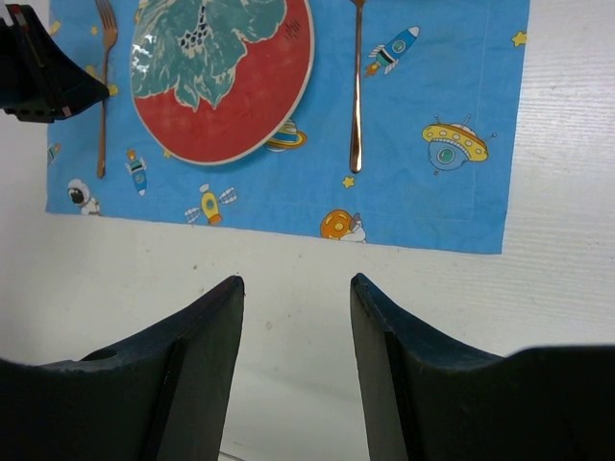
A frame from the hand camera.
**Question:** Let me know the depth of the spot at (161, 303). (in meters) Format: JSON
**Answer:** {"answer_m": 0.448}

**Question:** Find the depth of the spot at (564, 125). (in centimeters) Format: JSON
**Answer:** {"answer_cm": 29.5}

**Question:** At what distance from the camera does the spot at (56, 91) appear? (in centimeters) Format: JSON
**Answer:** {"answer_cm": 36.2}

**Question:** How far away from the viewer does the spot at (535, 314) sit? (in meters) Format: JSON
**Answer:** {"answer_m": 0.311}

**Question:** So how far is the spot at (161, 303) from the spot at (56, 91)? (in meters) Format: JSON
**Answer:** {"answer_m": 0.246}

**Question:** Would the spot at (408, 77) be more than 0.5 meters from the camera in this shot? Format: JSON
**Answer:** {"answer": false}

